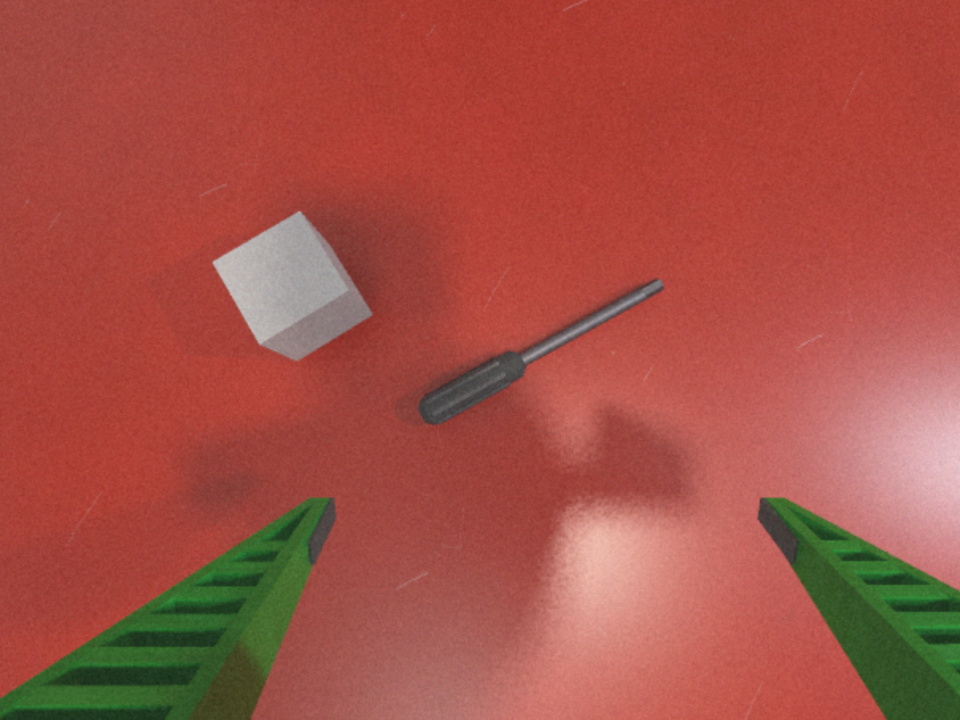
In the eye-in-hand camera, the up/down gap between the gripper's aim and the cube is 0.022 m up.
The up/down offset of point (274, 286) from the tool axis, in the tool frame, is 0.022 m up.
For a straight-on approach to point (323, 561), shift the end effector 0.087 m to the left and 0.095 m down.
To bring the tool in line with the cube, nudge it left.
